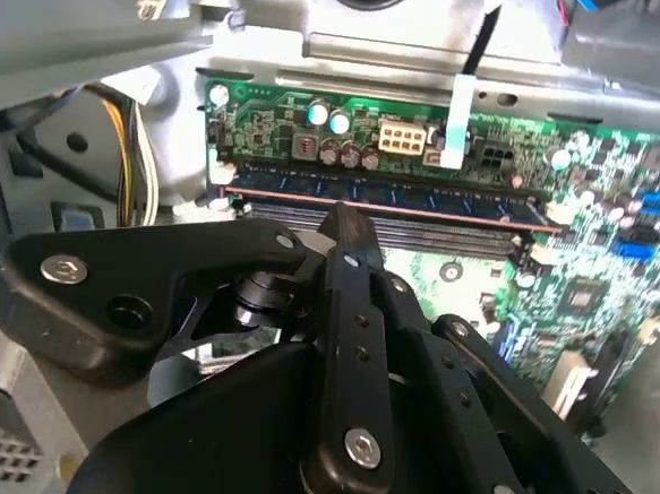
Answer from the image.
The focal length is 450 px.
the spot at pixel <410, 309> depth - 11.3 cm.
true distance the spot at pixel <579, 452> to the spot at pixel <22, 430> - 9.9 cm.
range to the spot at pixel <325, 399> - 6.8 cm.
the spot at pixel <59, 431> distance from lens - 6.1 cm.
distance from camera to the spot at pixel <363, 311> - 9.6 cm.
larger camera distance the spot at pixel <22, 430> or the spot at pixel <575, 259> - The spot at pixel <575, 259>.
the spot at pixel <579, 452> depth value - 8.7 cm.
